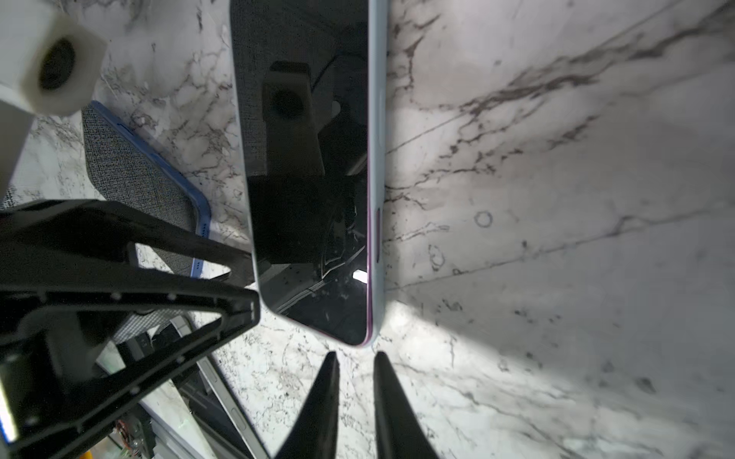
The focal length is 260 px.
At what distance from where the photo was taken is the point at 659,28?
2.43 inches

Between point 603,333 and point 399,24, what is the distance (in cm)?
11.6

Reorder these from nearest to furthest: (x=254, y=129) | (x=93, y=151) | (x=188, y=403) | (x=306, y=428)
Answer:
1. (x=306, y=428)
2. (x=254, y=129)
3. (x=93, y=151)
4. (x=188, y=403)

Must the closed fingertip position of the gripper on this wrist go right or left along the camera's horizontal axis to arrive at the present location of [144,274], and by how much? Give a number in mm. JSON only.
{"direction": "left", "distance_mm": 77}

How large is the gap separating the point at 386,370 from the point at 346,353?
6.0 cm

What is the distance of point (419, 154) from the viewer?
95 mm

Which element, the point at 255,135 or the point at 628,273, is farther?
the point at 255,135

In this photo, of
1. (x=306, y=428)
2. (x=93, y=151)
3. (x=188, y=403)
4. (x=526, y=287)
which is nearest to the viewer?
(x=306, y=428)

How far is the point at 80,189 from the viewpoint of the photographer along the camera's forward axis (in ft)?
0.889

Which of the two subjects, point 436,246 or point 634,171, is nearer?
point 634,171

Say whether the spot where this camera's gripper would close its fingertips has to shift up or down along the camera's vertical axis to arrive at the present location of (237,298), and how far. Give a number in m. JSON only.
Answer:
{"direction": "up", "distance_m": 0.020}

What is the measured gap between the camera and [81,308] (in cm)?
8.2

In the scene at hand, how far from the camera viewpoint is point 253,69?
0.112 m

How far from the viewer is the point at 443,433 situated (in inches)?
4.63

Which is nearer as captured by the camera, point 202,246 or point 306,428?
point 306,428

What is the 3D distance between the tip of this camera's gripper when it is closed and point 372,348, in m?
0.035

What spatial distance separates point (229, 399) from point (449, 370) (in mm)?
182

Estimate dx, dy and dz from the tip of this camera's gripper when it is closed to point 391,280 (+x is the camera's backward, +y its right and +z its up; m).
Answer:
(-0.019, 0.016, 0.026)

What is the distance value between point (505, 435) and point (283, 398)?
13.3 centimetres

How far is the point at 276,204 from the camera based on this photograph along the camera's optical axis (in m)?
0.122

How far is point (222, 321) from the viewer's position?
0.105m

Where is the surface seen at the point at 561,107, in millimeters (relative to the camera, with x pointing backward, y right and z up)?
(-73, 58, 30)

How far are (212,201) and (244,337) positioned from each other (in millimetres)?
90

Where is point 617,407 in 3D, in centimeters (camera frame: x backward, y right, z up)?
(-8.3, 8.4, -5.7)

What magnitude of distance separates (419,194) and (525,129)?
38 mm

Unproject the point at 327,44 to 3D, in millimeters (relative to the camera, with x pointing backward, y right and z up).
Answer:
(-92, -11, 59)

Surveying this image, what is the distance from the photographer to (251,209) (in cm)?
13.1
